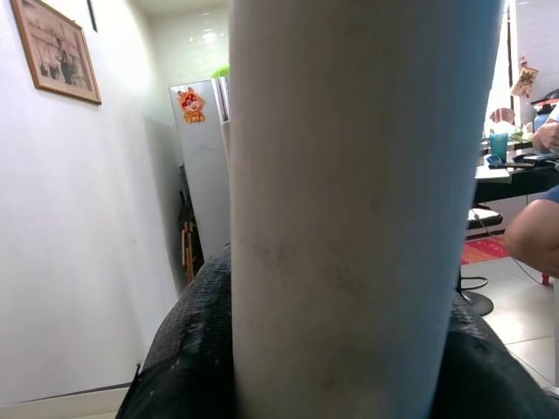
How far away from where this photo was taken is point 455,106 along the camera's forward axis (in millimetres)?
51

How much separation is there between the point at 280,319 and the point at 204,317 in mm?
16

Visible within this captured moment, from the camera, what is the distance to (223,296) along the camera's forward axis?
2.64 inches

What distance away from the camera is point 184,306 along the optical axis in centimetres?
6.6

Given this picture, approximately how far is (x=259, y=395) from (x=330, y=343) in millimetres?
15

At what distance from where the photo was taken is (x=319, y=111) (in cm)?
5.1

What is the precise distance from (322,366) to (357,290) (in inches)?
0.51

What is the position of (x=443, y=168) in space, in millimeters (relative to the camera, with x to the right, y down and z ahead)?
(24, -6, 54)

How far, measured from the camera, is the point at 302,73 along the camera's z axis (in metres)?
0.050

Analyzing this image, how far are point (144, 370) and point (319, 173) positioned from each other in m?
0.042

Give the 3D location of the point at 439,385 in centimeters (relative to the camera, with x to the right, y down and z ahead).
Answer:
(2.7, 3.0, 6.1)

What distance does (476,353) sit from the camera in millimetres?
60

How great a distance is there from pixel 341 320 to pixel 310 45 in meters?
0.040

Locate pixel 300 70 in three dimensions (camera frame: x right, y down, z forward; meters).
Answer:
(0.002, -0.020, 0.050)

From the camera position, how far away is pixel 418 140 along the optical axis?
51 mm

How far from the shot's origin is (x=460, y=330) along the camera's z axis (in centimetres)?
6.4

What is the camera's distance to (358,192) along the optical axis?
5.2 centimetres
